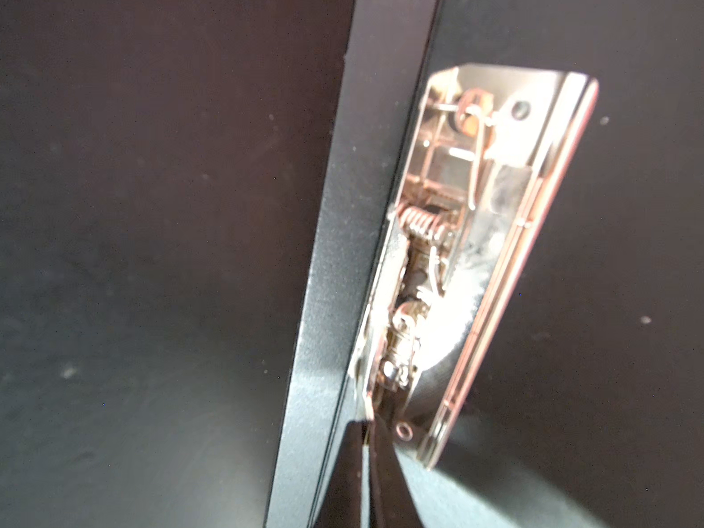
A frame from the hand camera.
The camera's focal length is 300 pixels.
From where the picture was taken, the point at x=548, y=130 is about 0.06 m away.
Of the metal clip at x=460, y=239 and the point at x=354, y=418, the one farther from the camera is the point at x=354, y=418.
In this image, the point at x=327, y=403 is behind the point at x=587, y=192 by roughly 0.06 m.
